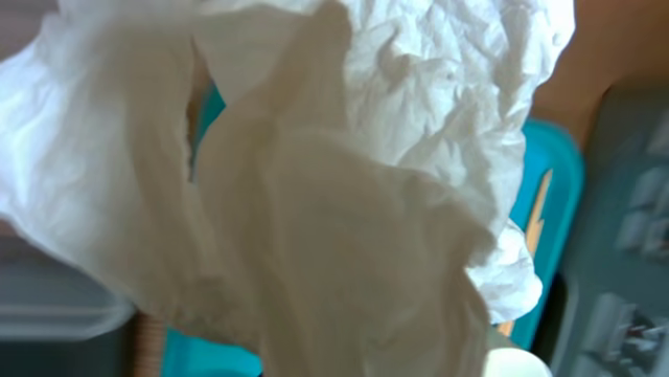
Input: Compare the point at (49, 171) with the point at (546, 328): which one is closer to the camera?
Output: The point at (49, 171)
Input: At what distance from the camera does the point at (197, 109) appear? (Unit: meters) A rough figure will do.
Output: 0.25 meters
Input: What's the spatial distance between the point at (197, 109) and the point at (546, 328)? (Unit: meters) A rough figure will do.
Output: 0.35 meters
